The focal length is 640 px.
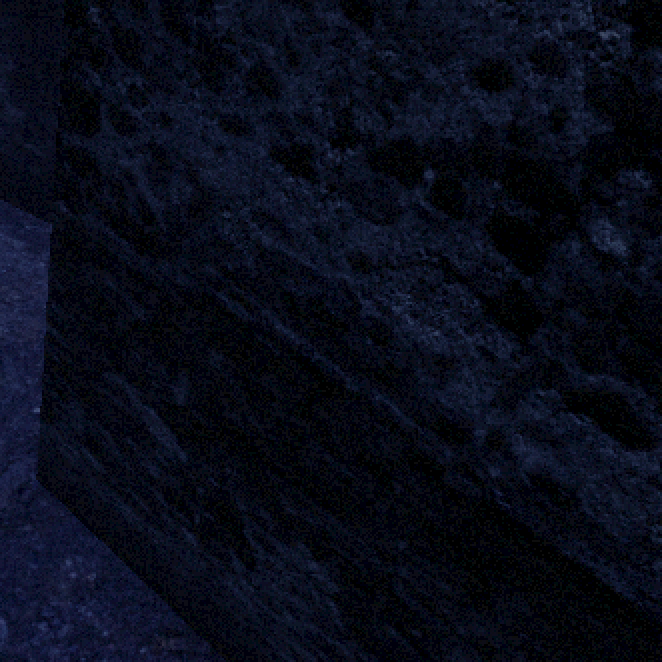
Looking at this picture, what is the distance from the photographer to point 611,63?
1.55 meters

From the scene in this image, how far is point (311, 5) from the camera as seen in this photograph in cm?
194

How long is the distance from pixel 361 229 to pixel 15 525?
3294 mm

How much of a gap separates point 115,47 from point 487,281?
167 cm

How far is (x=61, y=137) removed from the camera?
2.84m

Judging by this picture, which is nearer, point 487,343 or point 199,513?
point 487,343

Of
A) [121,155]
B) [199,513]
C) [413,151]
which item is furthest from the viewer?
[199,513]

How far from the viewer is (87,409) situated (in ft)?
11.8

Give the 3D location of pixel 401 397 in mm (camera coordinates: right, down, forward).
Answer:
(245, 238, 2253)

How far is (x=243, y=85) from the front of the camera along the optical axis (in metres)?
2.18

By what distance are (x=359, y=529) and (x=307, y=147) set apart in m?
1.54

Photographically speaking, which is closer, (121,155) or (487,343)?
(487,343)

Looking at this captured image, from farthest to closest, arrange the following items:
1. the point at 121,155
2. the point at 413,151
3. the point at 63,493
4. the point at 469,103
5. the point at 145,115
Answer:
the point at 63,493, the point at 121,155, the point at 145,115, the point at 413,151, the point at 469,103

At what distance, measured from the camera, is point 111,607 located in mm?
3849

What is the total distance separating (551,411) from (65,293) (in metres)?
2.47

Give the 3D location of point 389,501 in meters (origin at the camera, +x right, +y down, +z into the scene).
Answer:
(0.23, 0.67, 2.48)

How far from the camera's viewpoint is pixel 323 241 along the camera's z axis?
2211 millimetres

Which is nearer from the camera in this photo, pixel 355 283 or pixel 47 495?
pixel 355 283

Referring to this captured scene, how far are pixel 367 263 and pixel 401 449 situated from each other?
2.30ft

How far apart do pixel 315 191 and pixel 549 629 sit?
5.78 ft

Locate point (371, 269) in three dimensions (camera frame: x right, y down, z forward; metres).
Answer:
(0.13, -0.20, 2.14)

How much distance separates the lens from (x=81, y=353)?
3.40 metres

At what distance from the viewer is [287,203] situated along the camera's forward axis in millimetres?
2244
